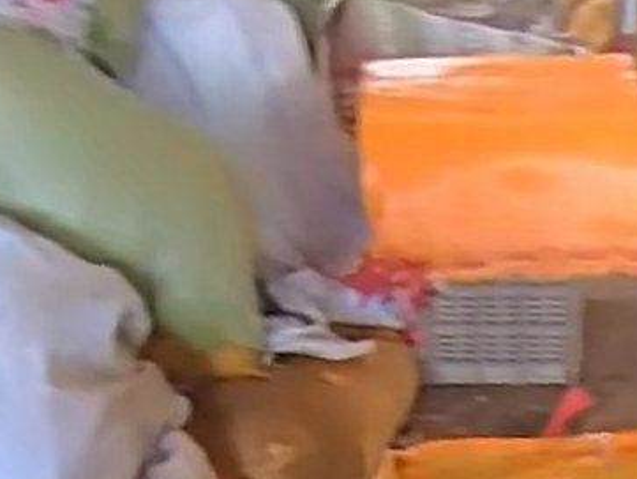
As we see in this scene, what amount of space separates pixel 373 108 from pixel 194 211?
1.101 ft

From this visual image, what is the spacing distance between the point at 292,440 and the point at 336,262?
0.518 m

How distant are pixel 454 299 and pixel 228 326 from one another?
0.512m

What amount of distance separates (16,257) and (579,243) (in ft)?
2.963

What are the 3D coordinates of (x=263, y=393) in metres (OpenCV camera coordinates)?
(-0.090, 0.252, 2.091)

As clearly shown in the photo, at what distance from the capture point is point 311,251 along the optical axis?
7.421 feet

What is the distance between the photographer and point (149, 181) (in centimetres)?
188.3

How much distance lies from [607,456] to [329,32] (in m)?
1.756

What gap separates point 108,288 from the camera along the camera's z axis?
5.446ft

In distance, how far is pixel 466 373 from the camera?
2381 mm

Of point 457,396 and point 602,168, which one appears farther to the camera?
point 457,396

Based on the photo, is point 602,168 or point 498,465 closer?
point 498,465

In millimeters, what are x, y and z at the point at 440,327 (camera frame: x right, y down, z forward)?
(222, 161, 2327)

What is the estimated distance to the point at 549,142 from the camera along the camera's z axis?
202.4cm

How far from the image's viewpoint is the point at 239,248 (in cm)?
202.9

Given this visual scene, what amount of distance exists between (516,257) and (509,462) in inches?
33.22

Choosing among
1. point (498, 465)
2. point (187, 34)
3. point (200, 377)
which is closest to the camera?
point (498, 465)

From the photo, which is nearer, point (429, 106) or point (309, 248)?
point (429, 106)

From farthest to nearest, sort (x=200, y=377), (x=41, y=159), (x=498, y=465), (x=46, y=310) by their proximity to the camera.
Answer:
1. (x=200, y=377)
2. (x=41, y=159)
3. (x=46, y=310)
4. (x=498, y=465)

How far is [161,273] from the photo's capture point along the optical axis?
187.6 cm

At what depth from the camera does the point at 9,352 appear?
1.567 meters

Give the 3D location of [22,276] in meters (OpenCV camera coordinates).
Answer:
(-0.376, 0.047, 1.611)

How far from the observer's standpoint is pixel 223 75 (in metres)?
2.253
